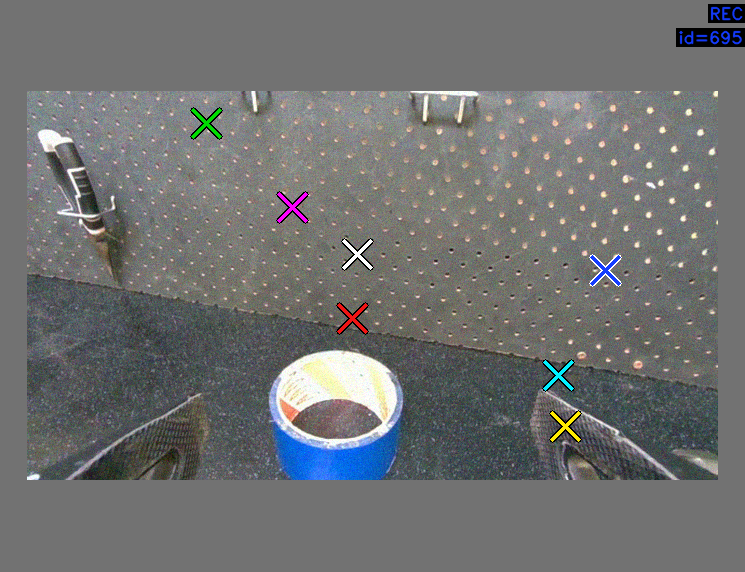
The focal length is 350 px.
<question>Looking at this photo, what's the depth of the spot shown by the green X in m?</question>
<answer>Roughly 0.339 m.</answer>
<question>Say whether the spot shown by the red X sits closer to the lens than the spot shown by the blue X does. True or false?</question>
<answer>False.</answer>
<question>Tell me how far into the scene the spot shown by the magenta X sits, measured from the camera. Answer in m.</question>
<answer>The depth is 0.353 m.</answer>
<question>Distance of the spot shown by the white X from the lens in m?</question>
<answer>0.358 m, roughly.</answer>
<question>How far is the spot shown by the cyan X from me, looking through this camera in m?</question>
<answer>I'd say 0.342 m.</answer>
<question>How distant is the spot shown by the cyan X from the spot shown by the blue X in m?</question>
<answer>Estimated: 0.108 m.</answer>
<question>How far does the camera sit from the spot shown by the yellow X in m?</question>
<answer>The depth is 0.083 m.</answer>
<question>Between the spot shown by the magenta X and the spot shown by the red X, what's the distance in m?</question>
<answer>~0.133 m</answer>
